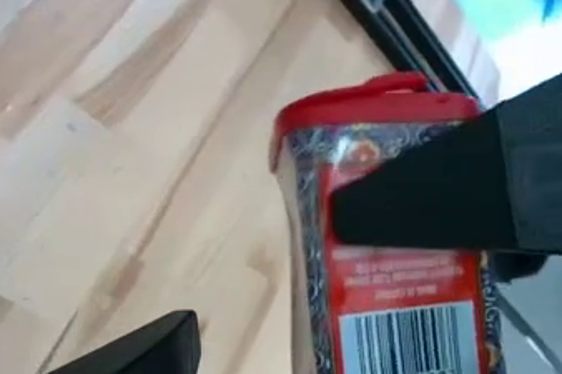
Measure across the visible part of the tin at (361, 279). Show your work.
Real size ≈ 4.2 cm
Edges: (293, 287), (486, 265)
Apparent size = √((486 − 293)² + (287 − 265)²) = 194 px
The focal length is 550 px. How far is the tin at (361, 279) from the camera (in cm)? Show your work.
Distance from the camera = focal length × real size / apparent size = 550 × 4.2 / 194 = 11.9 cm
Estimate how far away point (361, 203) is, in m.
0.111
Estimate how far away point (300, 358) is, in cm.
12.1
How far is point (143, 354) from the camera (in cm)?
8.4
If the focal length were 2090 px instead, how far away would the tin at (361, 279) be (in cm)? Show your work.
Distance from the camera = focal length × real size / apparent size = 2090 × 4.2 / 194 = 45.2 cm
